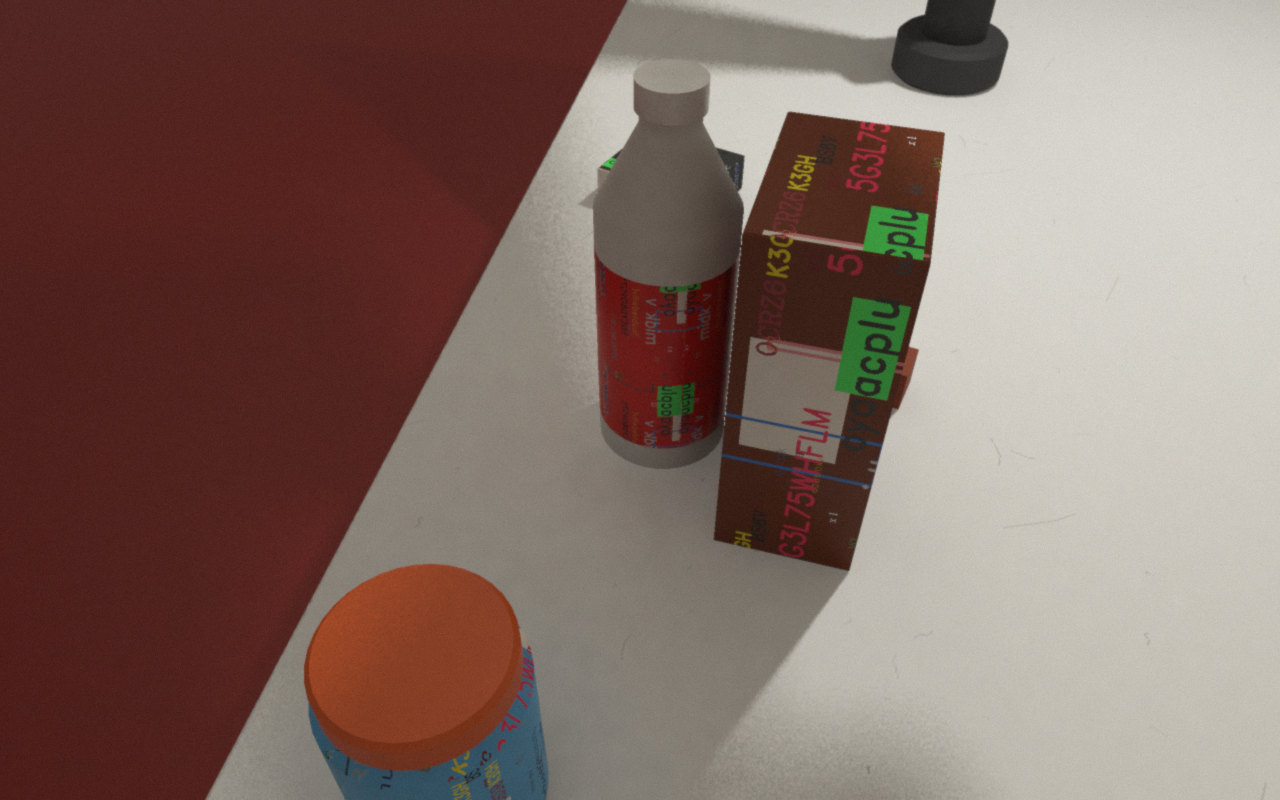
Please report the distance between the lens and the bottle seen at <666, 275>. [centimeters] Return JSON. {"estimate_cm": 39.1}
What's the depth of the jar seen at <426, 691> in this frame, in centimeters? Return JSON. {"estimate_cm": 27.6}
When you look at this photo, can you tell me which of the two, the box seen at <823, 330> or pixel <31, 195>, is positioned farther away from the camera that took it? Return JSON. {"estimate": "pixel <31, 195>"}
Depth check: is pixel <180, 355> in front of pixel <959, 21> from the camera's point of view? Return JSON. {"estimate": false}
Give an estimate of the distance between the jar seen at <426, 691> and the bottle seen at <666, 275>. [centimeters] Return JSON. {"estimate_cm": 19.3}
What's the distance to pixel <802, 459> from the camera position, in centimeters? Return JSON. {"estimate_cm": 38.8}
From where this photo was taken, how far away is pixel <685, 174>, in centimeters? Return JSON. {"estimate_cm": 37.4}
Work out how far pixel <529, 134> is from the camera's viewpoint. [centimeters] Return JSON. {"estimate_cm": 219.8}
